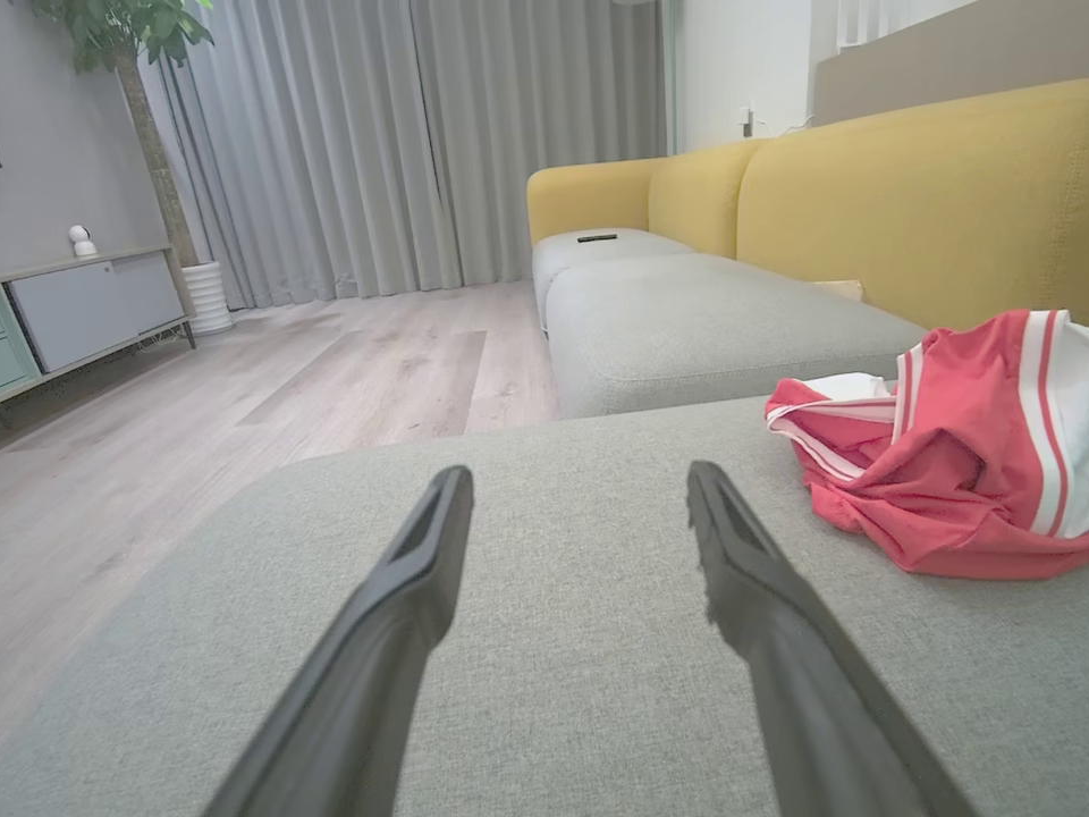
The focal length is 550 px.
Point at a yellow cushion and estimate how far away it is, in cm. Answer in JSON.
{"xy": [699, 177], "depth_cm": 200.2}
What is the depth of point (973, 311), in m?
0.802
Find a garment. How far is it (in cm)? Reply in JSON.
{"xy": [971, 466], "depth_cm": 27.1}
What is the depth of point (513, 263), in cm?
383.3
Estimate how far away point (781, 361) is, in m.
0.769
